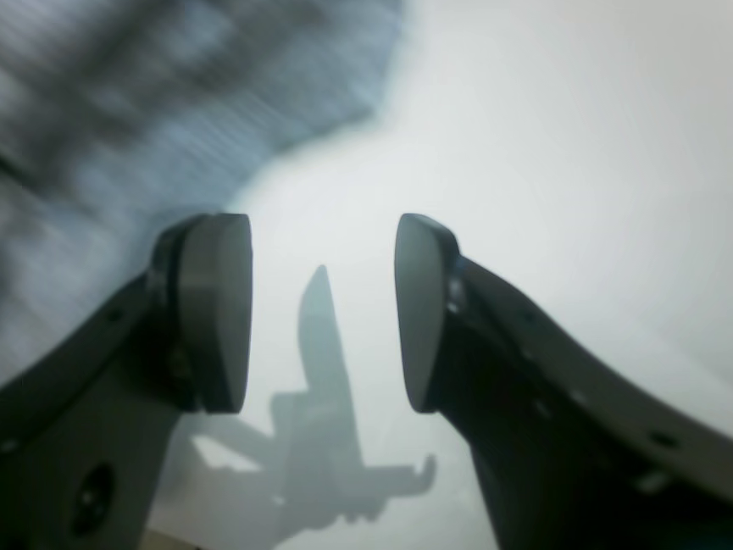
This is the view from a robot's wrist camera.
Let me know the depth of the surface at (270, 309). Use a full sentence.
The range from the camera to the surface at (270, 309) is 18.4 cm.
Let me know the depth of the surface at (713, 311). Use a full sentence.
The range from the camera to the surface at (713, 311) is 22.9 cm.
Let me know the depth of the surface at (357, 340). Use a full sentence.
The range from the camera to the surface at (357, 340) is 19.2 cm.
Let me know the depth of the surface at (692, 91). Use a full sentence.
The range from the camera to the surface at (692, 91) is 21.0 cm.
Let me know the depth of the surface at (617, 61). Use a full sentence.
The range from the camera to the surface at (617, 61) is 20.1 cm.
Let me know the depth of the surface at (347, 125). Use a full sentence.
The range from the camera to the surface at (347, 125) is 18.1 cm.
